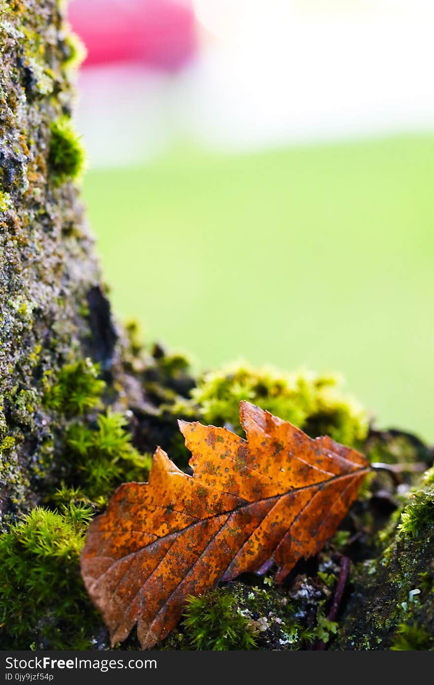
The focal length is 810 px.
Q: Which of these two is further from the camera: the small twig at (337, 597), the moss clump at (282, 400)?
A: moss clump
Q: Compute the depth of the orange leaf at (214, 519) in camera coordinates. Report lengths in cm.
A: 18.3
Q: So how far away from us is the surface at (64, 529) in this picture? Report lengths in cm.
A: 17.9
